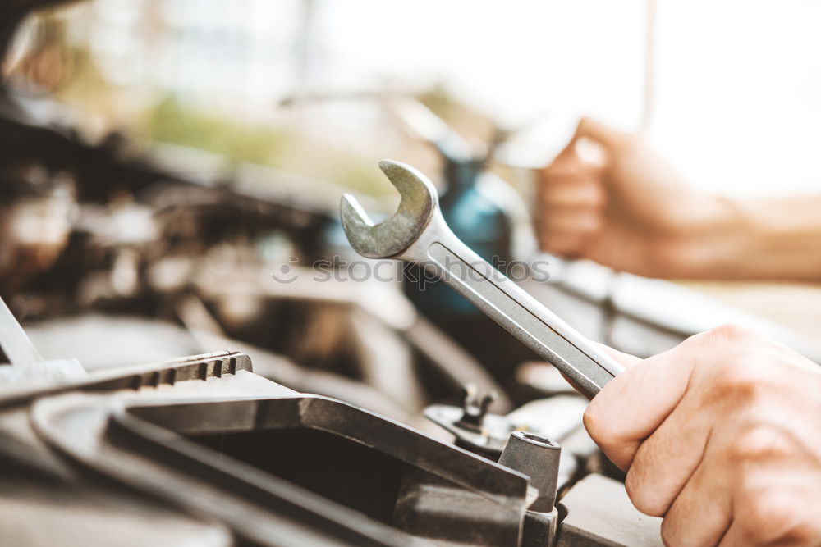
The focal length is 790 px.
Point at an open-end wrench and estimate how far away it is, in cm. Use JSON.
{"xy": [470, 275], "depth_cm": 35.1}
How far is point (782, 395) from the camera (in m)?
0.311
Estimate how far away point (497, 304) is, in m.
0.348
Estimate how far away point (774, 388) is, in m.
0.311
